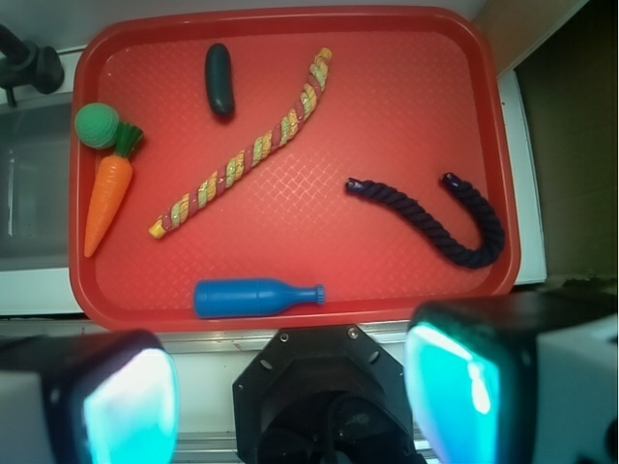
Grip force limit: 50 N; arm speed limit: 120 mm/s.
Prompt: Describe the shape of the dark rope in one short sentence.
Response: The dark rope is bent into a hook-like curve.

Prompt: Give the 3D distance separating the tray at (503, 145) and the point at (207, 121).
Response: Roughly 11.1 inches

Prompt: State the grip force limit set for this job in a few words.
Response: 50 N

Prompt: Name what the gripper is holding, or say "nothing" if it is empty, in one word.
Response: Nothing

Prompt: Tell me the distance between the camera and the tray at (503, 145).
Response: Roughly 11.4 inches

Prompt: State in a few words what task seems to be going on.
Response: Picking up objects from a tray

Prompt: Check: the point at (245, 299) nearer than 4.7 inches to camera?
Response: No

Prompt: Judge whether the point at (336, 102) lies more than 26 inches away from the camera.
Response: No

